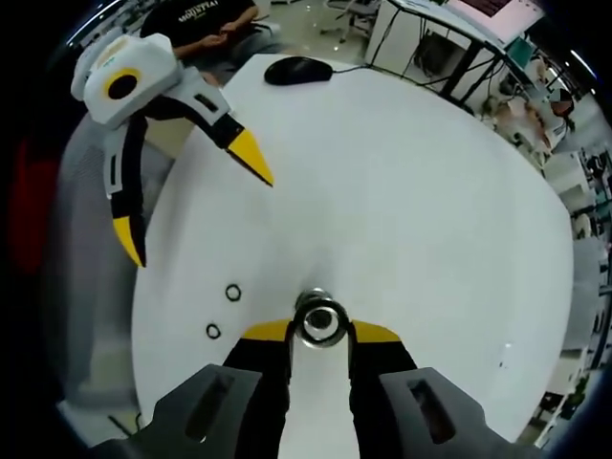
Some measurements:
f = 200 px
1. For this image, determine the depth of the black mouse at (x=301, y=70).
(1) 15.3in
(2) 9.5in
2
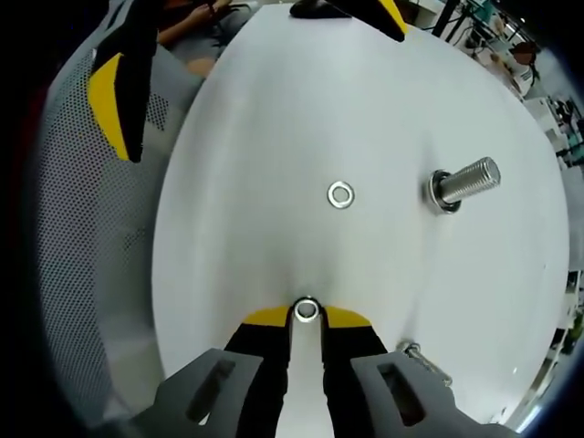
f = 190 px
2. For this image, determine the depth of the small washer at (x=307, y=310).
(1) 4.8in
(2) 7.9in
1
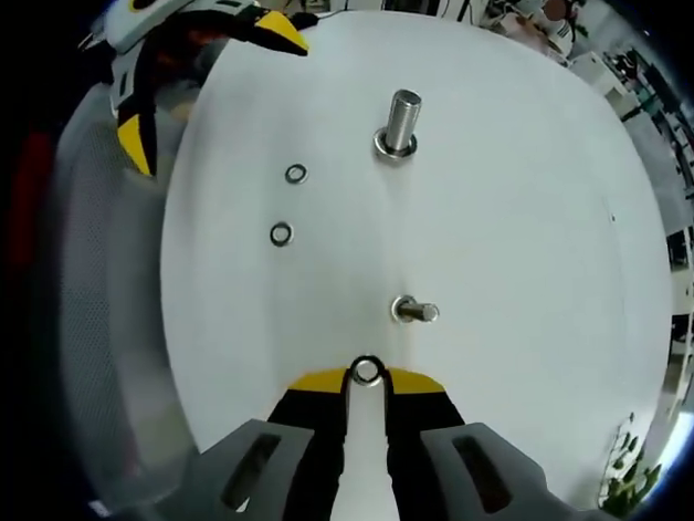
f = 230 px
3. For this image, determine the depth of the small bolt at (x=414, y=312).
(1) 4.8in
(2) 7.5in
1
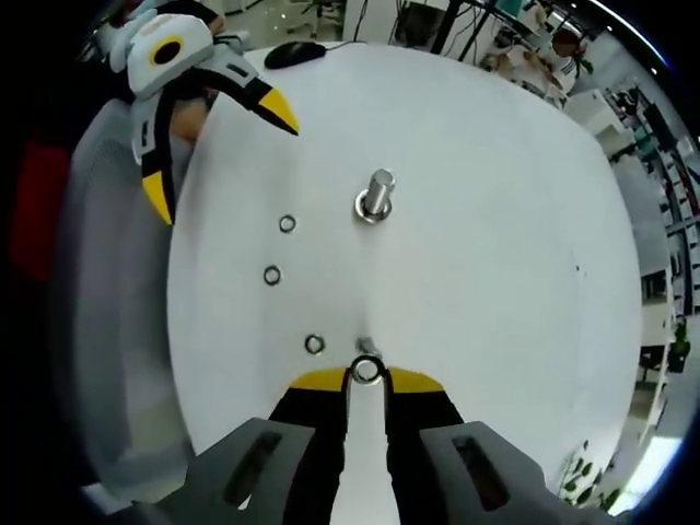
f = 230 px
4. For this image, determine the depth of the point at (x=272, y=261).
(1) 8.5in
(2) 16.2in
1
